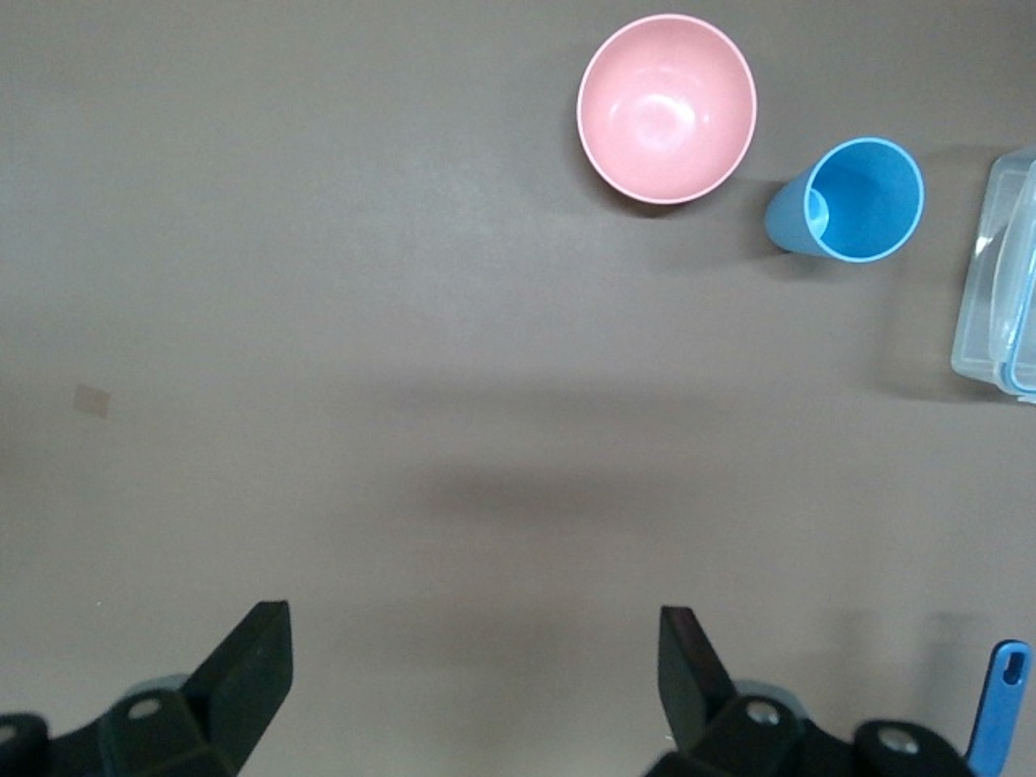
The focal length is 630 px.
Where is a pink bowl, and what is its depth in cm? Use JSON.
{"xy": [667, 93], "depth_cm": 49.9}
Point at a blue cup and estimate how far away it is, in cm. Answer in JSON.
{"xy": [853, 206], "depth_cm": 49.7}
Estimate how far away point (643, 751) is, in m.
0.611
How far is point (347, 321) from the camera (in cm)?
54.2
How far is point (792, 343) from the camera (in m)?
0.549
